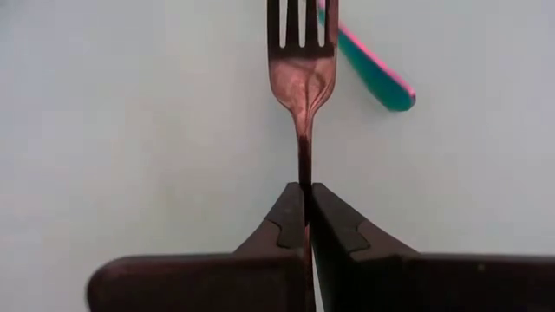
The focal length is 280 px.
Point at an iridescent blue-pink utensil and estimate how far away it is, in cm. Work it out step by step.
Pixel: (373, 73)
Endpoints: (362, 78), (379, 61)
Apparent size = sqrt((379 - 362)^2 + (78 - 61)^2) = 24 px
Physical size: about 1.2 cm
Depth = focal length * physical size / apparent size = 280 * 1.2 / 24 = 14.0 cm
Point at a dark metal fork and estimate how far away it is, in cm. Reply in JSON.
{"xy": [303, 87], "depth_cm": 10.5}
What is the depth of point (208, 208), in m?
0.142
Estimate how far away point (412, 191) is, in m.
0.145
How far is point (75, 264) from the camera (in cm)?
13.7
